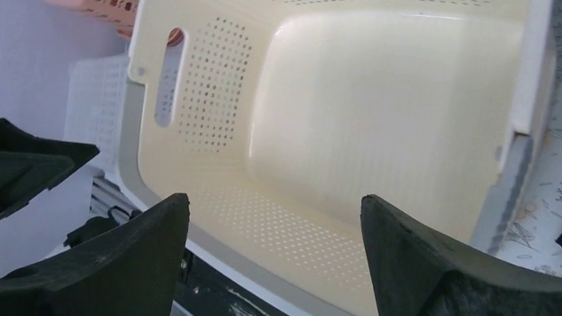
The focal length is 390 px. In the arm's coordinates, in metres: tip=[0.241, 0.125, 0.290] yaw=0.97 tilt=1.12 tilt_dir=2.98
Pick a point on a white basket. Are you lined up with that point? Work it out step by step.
White basket: at (365, 78)
Spot straight below the gripper: (475, 187)
Error right in the picture ≈ -0.113 m
Error up in the picture ≈ 0.125 m
Picture right, in the arm's axes = (cos(yaw), sin(yaw)) = (cos(0.97), sin(0.97)) = (0.565, 0.825)
Picture up, in the arm's axes = (-sin(yaw), cos(yaw)) = (-0.825, 0.565)
Move = error right × picture right + error up × picture up = -0.113 × (0.565, 0.825) + 0.125 × (-0.825, 0.565) = (-0.167, -0.023) m
Goal = tip + move = (0.241, 0.125) + (-0.167, -0.023) = (0.074, 0.102) m
Distance to move = √((-0.167)² + (-0.023)²) = 0.169 m
Lined up (within 0.02 m)? 0.169 ≥ 0.02, so no
